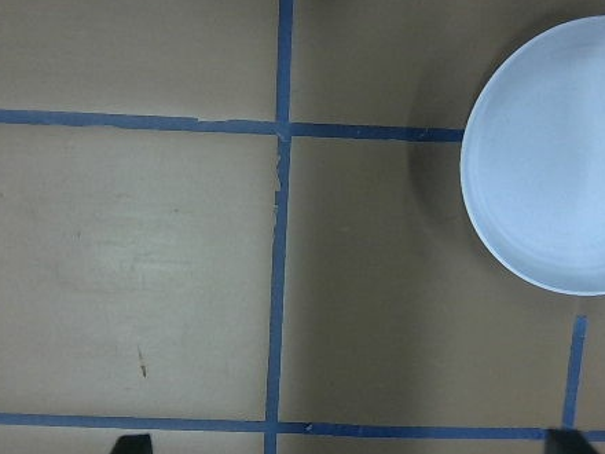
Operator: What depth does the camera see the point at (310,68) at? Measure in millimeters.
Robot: 467 mm
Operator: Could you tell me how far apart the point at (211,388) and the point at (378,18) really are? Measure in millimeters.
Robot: 314 mm
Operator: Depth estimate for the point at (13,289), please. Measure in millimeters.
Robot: 494 mm
